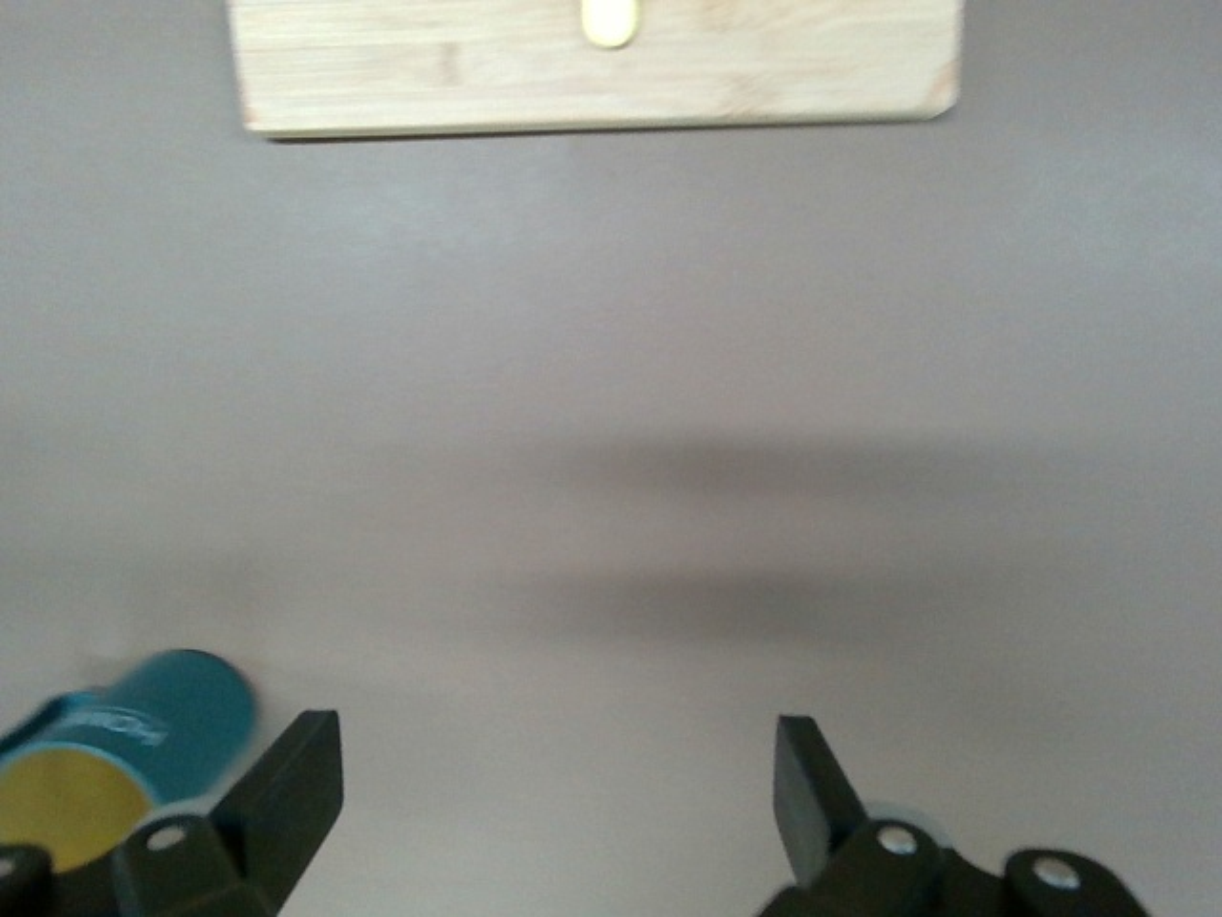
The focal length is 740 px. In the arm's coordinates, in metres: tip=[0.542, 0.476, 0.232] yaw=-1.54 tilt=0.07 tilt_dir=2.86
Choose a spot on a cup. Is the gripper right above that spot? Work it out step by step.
Cup: at (125, 749)
Going straight down, the gripper lands at: (600, 493)
Gap right in the picture ≈ -0.215 m
Gap up in the picture ≈ -0.097 m
Picture right, in the arm's axes = (cos(yaw), sin(yaw)) = (cos(-1.54), sin(-1.54)) = (0.031, -1.000)
Picture up, in the arm's axes = (-sin(yaw), cos(yaw)) = (1.000, 0.031)
Move = gap right · picture right + gap up · picture up = -0.215 · (0.031, -1.000) + (-0.097) · (1.000, 0.031) = (-0.104, 0.212) m
Target = tip + move = (0.542, 0.476) + (-0.104, 0.212) = (0.438, 0.688) m
Length of the move = √((-0.104)² + 0.212²) = 0.236 m
Lined up (within 0.02 m)? 0.236 ≥ 0.02, so no
